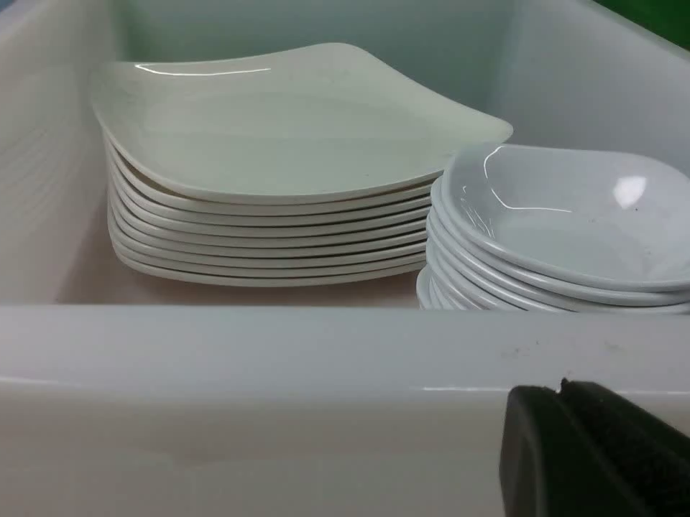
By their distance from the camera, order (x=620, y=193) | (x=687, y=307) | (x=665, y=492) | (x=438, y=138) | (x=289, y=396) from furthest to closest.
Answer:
(x=438, y=138) > (x=620, y=193) > (x=687, y=307) > (x=289, y=396) > (x=665, y=492)

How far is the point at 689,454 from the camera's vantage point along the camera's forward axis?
3.76 inches

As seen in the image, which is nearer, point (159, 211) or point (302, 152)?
point (159, 211)

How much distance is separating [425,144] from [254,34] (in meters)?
0.21

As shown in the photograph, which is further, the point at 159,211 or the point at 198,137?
the point at 198,137

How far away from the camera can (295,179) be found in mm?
409

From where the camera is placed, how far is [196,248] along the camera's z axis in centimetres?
34.9

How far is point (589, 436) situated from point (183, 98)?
0.45 m

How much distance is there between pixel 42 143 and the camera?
36.5 cm

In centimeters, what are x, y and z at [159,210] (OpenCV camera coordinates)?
(-9.8, -2.6, 34.0)

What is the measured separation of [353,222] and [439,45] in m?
0.27

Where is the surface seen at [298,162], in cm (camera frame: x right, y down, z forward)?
(-3.1, -6.4, 43.2)

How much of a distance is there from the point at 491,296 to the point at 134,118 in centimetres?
30.3

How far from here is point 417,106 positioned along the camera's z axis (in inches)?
18.41

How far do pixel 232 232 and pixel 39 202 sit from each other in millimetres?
113

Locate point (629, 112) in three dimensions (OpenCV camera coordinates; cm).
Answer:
(16.4, -8.4, 38.6)

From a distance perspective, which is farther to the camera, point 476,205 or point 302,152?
point 302,152

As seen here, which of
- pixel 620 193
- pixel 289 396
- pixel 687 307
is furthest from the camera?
pixel 620 193

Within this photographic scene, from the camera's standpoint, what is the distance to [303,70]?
20.62 inches

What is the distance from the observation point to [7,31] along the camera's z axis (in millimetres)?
334

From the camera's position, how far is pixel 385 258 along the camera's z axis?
369mm

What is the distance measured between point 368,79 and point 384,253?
196mm

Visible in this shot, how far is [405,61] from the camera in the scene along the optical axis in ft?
1.84
